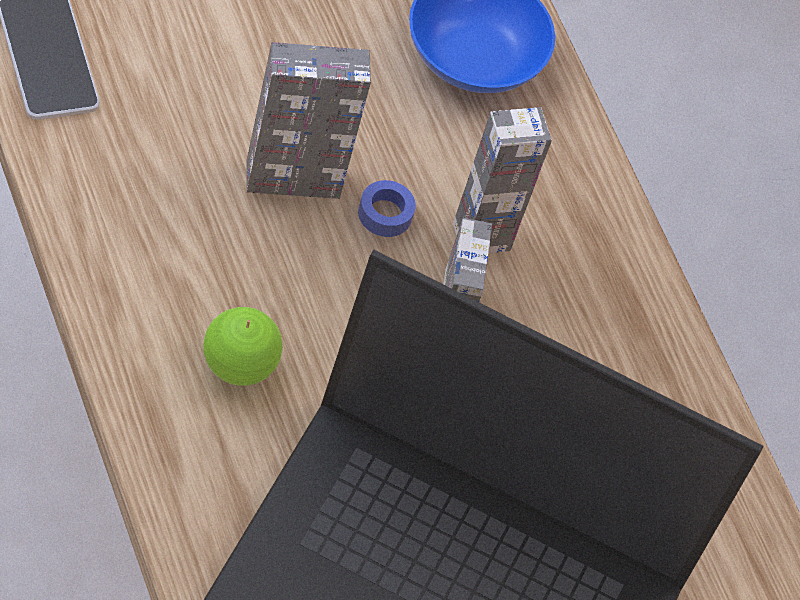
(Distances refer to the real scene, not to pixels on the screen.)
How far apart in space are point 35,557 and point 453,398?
95.9 cm

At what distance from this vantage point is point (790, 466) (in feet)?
10.687

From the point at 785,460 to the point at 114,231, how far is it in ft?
3.938

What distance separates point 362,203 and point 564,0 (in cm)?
127.9

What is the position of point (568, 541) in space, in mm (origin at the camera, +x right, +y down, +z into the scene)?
(148, 212, 2256)

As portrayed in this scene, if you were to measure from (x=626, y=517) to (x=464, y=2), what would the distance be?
0.611m

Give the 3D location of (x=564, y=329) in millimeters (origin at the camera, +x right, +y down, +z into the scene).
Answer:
(153, 27, 2391)

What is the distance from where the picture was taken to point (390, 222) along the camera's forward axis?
239.9 cm

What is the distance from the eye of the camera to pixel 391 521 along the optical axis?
2.235m

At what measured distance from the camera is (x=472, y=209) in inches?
93.25

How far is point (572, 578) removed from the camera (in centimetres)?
223.7

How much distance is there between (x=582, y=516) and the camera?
2.238m

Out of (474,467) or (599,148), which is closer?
(474,467)

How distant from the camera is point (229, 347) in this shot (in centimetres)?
224.9

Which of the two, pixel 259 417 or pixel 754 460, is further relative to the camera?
pixel 259 417

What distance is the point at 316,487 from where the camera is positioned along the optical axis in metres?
2.241
